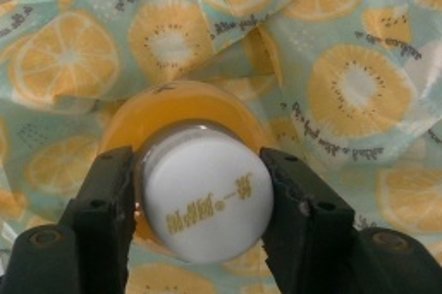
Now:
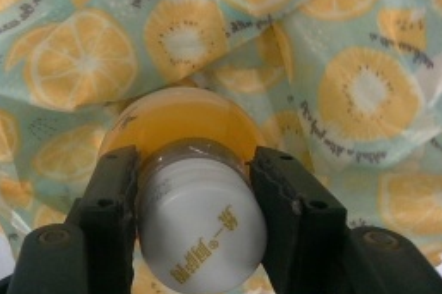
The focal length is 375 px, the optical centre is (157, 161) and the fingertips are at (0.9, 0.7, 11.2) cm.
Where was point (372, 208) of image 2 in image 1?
[372, 205]
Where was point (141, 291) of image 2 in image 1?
out of view
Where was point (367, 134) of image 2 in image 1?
[361, 130]
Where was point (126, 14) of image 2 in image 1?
[109, 16]
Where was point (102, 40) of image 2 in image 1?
[83, 36]
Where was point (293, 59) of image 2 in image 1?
[281, 61]
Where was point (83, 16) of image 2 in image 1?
[66, 16]
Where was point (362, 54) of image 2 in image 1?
[348, 50]
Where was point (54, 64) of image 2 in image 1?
[36, 60]
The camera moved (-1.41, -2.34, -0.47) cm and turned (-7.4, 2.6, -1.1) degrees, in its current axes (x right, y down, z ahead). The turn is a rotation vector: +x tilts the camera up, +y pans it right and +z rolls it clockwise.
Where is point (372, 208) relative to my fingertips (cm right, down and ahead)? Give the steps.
Same point in image 1: (372, 205)
Lens distortion: small
With the camera's turn undone = (372, 205) rotated by (7.4, -2.6, 1.1) degrees = (348, 160)
Shift in y = 160 − 208 = -48 px
Pixels from centre = 160 − 161 = -1 px
Depth = (focal length × move down − pixels from centre × move ahead) ÷ shift = (375 × (-2.34) − (-1) × (-0.47)) ÷ (-48) = (-877.5 − 0.47) ÷ (-48) = -877.97 ÷ (-48) = 18.3 cm
Right of the camera = (x − centre x) × depth ÷ focal length = (372 − 157) × 18.3 ÷ 375 = 10.5 cm
Down from the camera = (y − centre y) × depth ÷ focal length = (208 − 161) × 18.3 ÷ 375 = 2.3 cm
From the fingertips = (right, down, depth) − fingertips = (10.5, 2.3, 18.3) − (0.9, 0.7, 11.2) = (9.6, 1.6, 7.1) cm
Is that point where the fingertips would close? no
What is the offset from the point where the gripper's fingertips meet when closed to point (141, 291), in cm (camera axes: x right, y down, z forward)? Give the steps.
Same point in image 1: out of view, so can't triangulate
Estimated depth ≈ 19.9 cm
Right of the camera = (x − centre x) × depth ÷ focal length = (141 − 157) × 19.9 ÷ 375 = -0.8 cm
Down from the camera = (y − centre y) × depth ÷ focal length = (291 − 161) × 19.9 ÷ 375 = 6.9 cm
From the fingertips = (right, down, depth) − fingertips = (-0.8, 6.9, 19.9) − (0.9, 0.7, 11.2) = (-1.7, 6.2, 8.7) cm
Is that point where the fingertips would close? no
